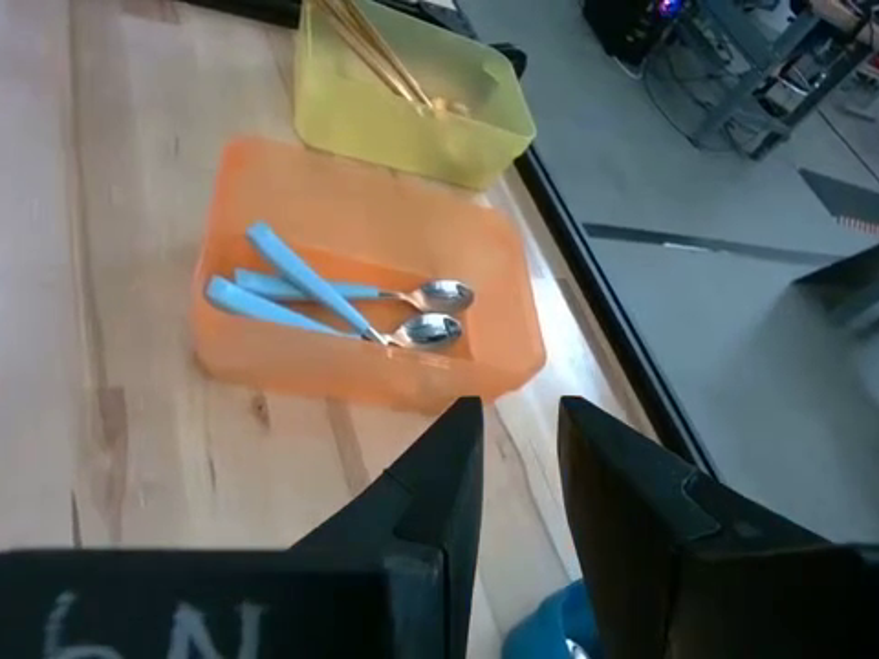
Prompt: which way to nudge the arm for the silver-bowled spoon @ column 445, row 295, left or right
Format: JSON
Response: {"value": "left"}

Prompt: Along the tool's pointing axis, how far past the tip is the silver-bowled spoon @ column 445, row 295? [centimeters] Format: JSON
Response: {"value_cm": 28.4}

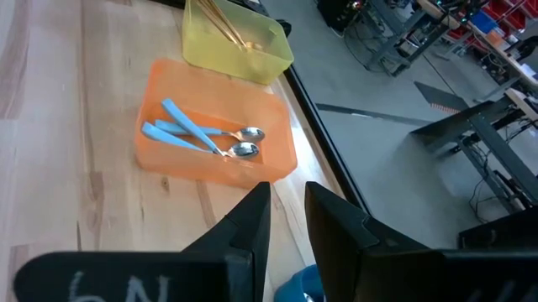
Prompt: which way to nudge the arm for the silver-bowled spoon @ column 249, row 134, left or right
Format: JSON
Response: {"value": "left"}

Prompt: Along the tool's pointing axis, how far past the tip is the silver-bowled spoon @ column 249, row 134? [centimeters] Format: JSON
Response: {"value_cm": 28.3}

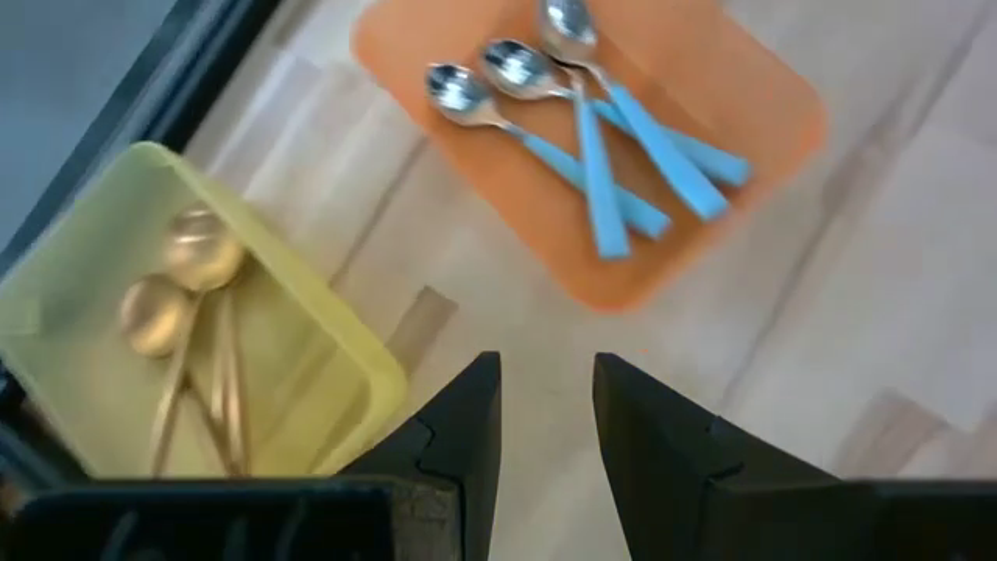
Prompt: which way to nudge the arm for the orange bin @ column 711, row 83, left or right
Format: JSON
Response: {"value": "right"}

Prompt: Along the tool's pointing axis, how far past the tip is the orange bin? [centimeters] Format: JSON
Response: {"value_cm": 19.6}

